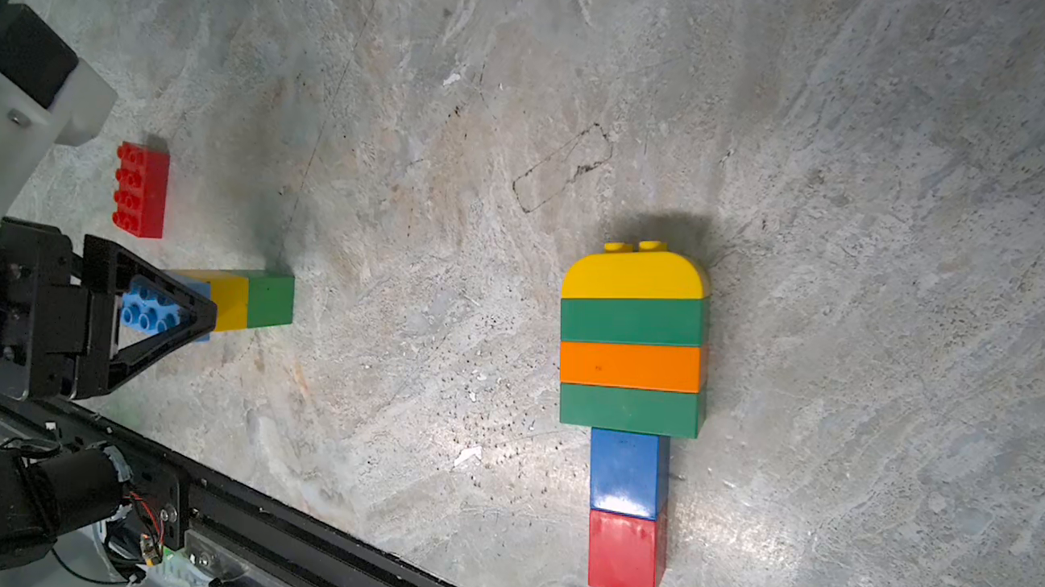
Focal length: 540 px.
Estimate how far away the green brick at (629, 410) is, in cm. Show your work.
Physical span ~ 6.4 cm
Endpoints: (560, 406), (702, 416)
Span in pixels = sqrt((702 - 560)**2 + (416 - 406)**2) = 142 px
Distance = focal length * physical span / span in pixels = 540 * 6.4 / 142 = 24.3 cm
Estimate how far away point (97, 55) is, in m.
0.459
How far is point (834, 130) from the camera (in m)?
0.227
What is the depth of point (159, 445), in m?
0.489
